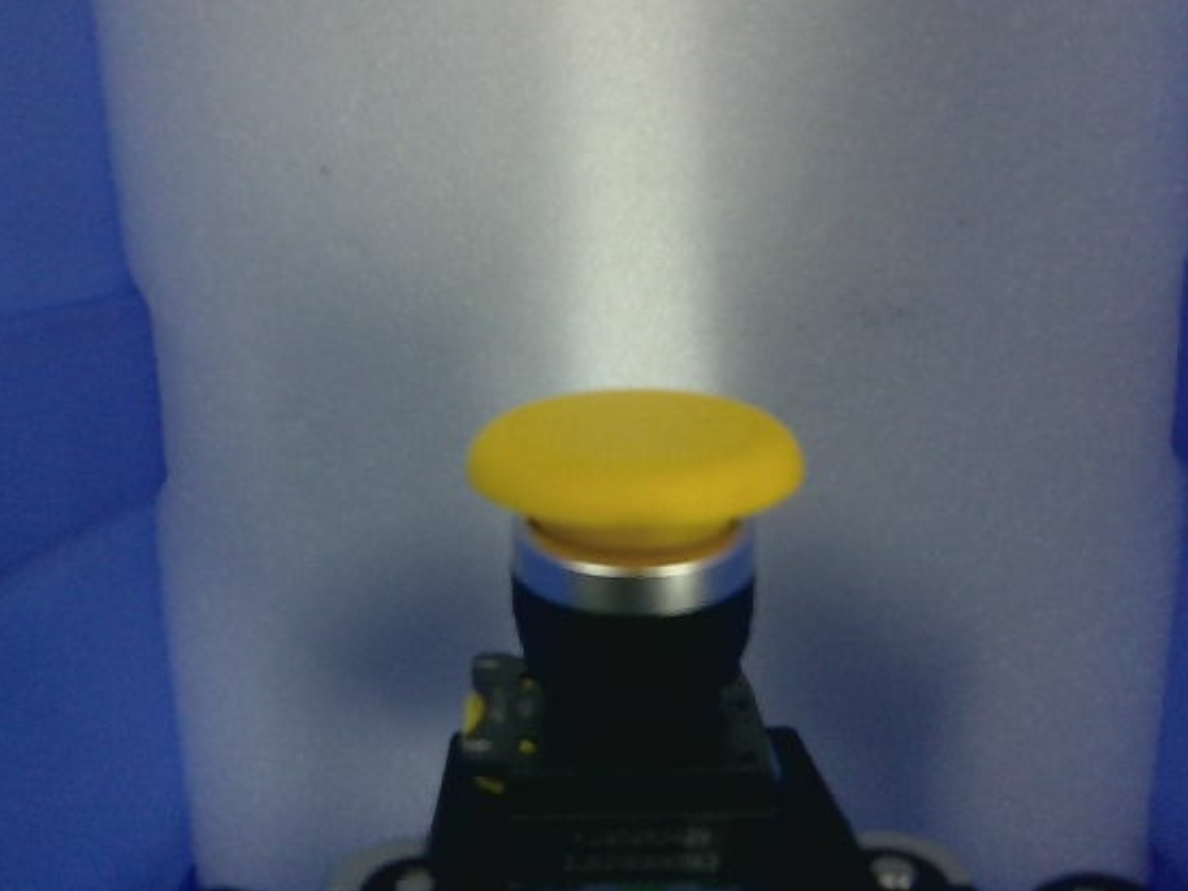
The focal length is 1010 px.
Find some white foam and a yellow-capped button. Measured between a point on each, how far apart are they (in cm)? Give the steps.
White foam: at (851, 171), depth ≈ 16.3 cm
Yellow-capped button: at (619, 472), depth ≈ 11.6 cm
Gap across the image ≈ 6.2 cm
Depth gap = 16.3 − 11.6 = 4.7 cm
Total distance = √(gap across the image² + depth gap²) = √(6.2² + 4.7²) = 7.8 cm
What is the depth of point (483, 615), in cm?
17.9
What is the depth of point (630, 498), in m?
0.113
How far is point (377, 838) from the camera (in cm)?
18.8
